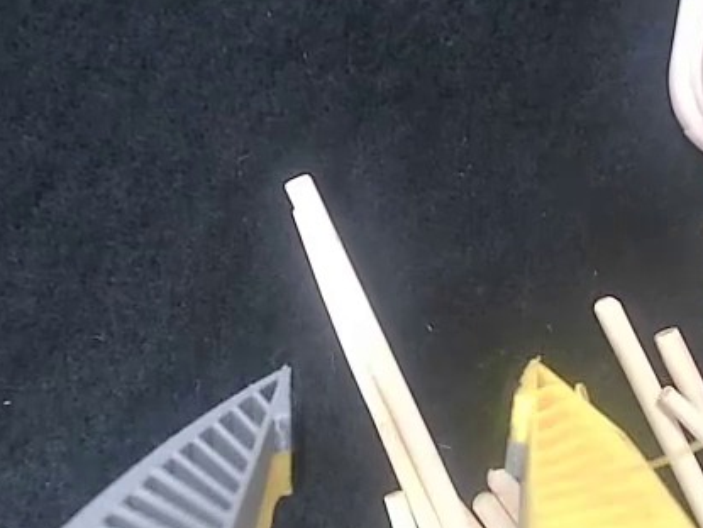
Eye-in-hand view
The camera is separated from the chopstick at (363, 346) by 16.3 cm.
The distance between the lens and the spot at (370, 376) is 16.4 cm.
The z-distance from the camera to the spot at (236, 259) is 16.8 cm.
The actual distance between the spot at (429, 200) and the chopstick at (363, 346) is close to 3.5 cm.
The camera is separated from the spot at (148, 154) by 17.0 cm.
